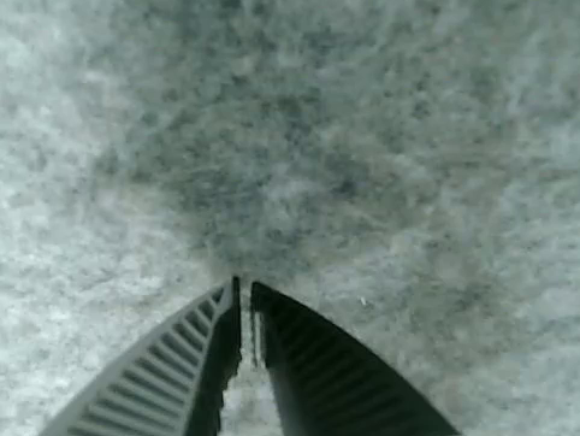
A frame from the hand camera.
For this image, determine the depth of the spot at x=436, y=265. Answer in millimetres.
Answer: 131 millimetres
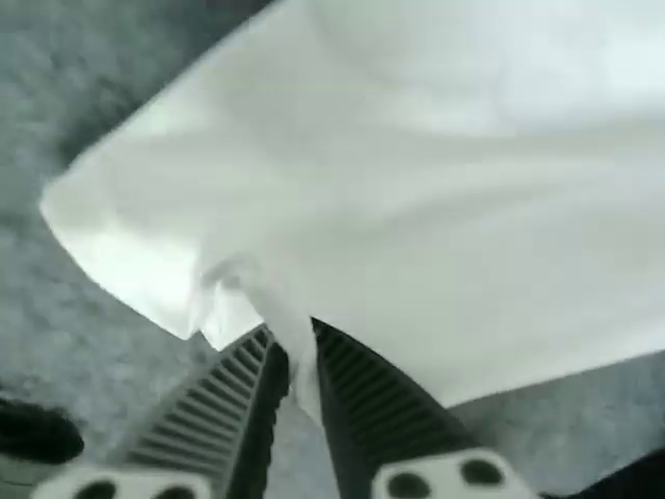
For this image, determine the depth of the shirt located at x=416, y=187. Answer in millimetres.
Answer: 151 millimetres
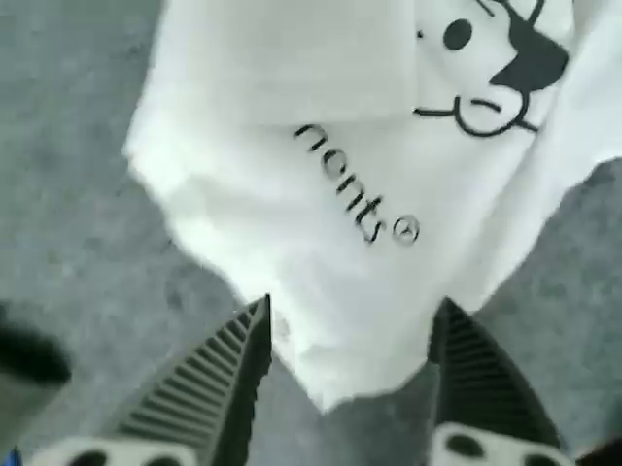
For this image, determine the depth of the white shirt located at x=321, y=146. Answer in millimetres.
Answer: 157 millimetres
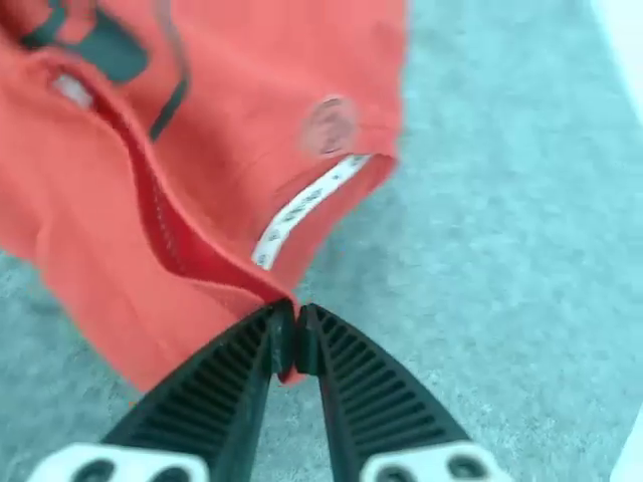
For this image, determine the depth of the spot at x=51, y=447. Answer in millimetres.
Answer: 183 millimetres
